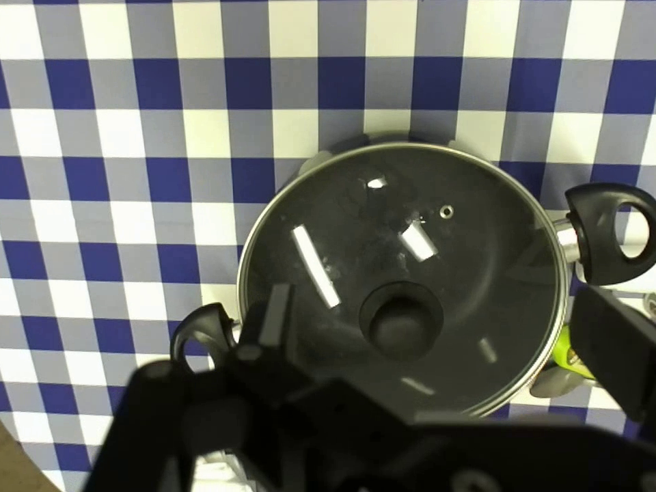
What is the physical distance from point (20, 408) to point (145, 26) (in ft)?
1.517

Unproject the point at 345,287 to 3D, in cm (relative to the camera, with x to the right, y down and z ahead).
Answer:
(1.4, 3.3, 40.3)

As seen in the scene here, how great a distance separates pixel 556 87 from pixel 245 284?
0.995ft

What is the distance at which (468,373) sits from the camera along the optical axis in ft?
1.358

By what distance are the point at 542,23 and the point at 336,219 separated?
0.752 feet

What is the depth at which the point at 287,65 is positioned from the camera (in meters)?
0.429

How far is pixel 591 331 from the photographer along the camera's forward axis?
5.82 inches

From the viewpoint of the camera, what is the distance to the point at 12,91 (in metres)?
0.462

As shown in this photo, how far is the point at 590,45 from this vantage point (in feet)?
1.318

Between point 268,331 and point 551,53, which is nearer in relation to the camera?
point 268,331

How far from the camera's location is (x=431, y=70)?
0.419 metres

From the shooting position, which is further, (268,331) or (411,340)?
(411,340)

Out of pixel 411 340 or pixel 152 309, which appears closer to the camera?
pixel 411 340

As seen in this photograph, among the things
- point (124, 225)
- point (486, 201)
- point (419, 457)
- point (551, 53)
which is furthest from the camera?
point (124, 225)

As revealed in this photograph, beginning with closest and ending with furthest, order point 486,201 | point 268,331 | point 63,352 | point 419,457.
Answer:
point 419,457 → point 268,331 → point 486,201 → point 63,352

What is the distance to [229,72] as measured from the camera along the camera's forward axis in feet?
1.429

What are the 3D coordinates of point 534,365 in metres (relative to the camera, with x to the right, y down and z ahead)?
(0.161, 0.093, 0.387)

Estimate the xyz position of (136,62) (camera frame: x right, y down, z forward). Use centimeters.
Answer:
(-16.7, -16.0, 44.1)

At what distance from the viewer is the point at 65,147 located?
0.476 meters

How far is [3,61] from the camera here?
453mm

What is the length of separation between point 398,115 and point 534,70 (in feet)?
0.383

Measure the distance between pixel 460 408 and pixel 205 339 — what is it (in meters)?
0.219

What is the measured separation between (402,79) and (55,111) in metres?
0.316
